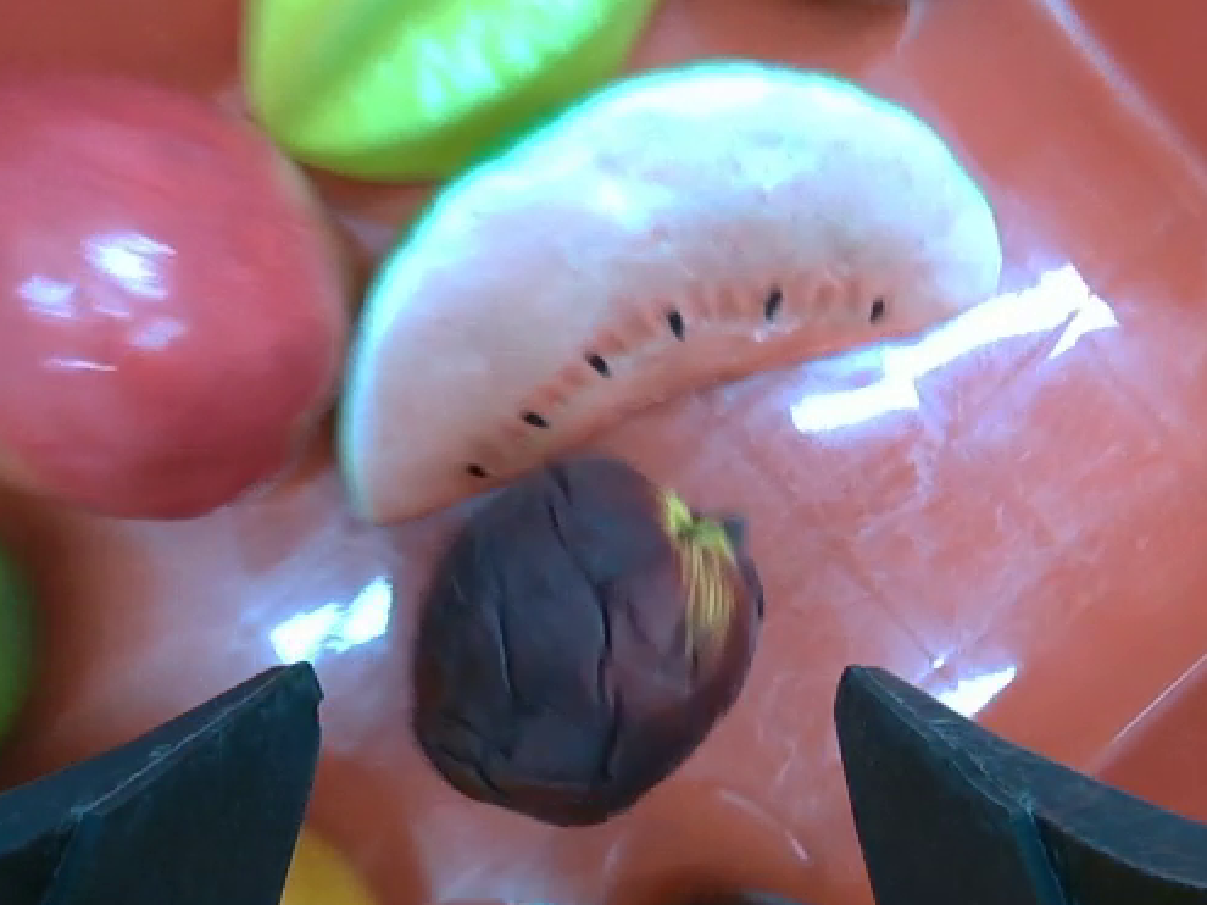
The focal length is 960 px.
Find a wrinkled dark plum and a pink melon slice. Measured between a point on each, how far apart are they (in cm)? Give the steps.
Wrinkled dark plum: at (583, 640), depth ≈ 15.9 cm
Pink melon slice: at (681, 252), depth ≈ 18.4 cm
Gap in the image plane ≈ 7.5 cm
Depth gap = 18.4 − 15.9 = 2.5 cm
Distance = √(gap in the image plane² + depth gap²) = √(7.5² + 2.5²) = 7.9 cm
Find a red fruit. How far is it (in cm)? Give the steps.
Location: (93, 301)
Edge pixels: (63, 496), (162, 88)
Span in the image = √((162 − 63)² + (496 − 88)²) = 420 px
Real span ≈ 6.6 cm
Distance = focal length × real span ÷ span in the image = 960 × 6.6 ÷ 420 = 15.1 cm
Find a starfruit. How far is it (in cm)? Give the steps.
Location: (437, 52)
Edge pixels: (247, 81), (605, 81)
Span in the image = 605 − 247 = 358 px
Real span ≈ 6.6 cm
Distance = focal length × real span ÷ span in the image = 960 × 6.6 ÷ 358 = 17.7 cm
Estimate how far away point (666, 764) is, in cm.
17.1
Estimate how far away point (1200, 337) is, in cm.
22.1
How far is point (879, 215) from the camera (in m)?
0.187
